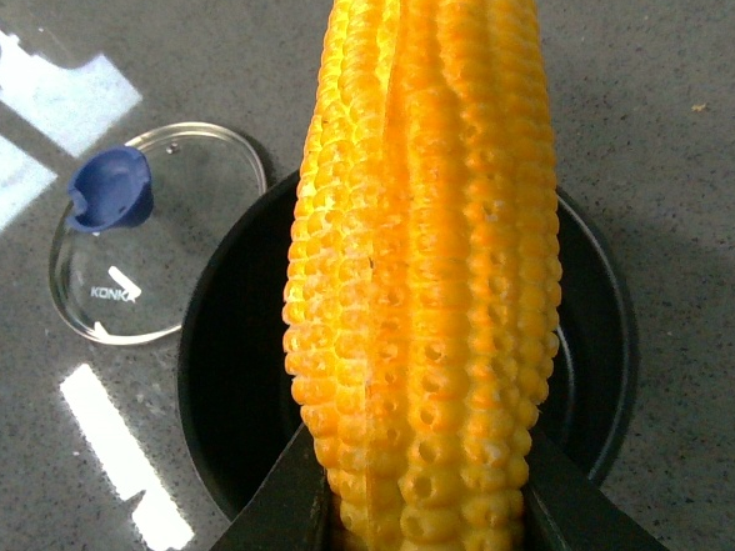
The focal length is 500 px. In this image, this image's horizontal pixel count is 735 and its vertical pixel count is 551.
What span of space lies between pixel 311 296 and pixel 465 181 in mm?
30

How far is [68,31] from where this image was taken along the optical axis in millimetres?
480

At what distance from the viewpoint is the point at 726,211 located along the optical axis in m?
0.25

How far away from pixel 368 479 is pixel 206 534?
0.23m

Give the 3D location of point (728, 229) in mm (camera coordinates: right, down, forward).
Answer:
(179, -23, 246)

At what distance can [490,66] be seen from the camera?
0.08 meters

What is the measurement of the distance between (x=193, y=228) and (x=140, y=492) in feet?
0.54

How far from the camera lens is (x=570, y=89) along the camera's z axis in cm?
30.4

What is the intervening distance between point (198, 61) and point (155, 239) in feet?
0.55

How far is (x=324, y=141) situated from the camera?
0.09 m

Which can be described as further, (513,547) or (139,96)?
(139,96)

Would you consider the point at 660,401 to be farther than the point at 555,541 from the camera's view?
Yes

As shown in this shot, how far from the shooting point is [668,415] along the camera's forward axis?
219 millimetres

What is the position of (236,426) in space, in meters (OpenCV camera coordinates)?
(-0.056, 0.065, 0.214)

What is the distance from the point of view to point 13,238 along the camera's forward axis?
1.232 ft

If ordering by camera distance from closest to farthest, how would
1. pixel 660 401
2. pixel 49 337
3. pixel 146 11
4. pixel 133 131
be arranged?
1. pixel 660 401
2. pixel 49 337
3. pixel 133 131
4. pixel 146 11

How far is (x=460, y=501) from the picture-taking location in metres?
0.07

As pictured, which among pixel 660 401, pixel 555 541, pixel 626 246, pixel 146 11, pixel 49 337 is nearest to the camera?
pixel 555 541

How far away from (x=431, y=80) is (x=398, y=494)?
0.06 metres

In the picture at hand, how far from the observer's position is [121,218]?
284mm

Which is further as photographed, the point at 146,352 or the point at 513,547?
the point at 146,352

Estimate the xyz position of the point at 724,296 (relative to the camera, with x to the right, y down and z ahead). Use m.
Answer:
(0.169, 0.010, 0.233)

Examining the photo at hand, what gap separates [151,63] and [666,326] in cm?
43.0
